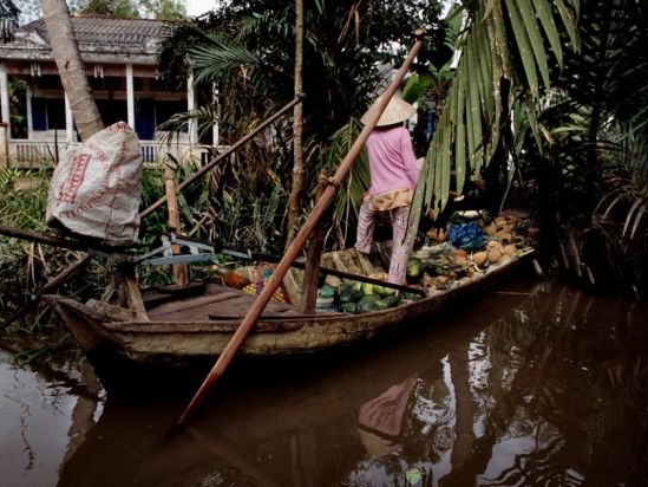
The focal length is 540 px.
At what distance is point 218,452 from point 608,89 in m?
3.81

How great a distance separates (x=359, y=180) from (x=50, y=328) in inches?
111

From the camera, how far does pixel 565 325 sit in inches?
175

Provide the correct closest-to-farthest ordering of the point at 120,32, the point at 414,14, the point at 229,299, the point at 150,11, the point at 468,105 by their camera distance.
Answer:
1. the point at 468,105
2. the point at 229,299
3. the point at 414,14
4. the point at 120,32
5. the point at 150,11

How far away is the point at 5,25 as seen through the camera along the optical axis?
10.6m

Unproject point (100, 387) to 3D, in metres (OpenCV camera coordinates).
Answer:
(-1.26, 0.81, 3.07)

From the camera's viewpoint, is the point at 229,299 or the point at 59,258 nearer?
the point at 229,299

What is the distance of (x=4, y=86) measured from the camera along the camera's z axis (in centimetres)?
1087

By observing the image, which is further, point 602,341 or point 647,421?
point 602,341

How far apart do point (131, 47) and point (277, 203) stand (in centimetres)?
719

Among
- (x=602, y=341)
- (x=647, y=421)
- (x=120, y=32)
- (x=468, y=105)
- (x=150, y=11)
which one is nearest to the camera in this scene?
(x=468, y=105)

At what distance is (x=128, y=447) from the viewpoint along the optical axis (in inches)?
96.1

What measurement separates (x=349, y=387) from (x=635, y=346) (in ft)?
7.36

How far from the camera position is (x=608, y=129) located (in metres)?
4.80

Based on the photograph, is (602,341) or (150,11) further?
(150,11)

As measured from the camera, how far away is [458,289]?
4107 millimetres

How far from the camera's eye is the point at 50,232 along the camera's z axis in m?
4.79

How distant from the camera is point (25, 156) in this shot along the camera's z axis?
972 centimetres

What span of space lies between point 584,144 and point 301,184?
245 cm

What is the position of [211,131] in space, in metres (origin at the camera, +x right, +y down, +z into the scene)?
(-2.28, -2.27, 11.09)

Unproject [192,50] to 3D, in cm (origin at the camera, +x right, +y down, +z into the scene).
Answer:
(-130, -191, 540)

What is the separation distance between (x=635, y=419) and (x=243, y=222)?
12.4 feet

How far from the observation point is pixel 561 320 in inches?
180
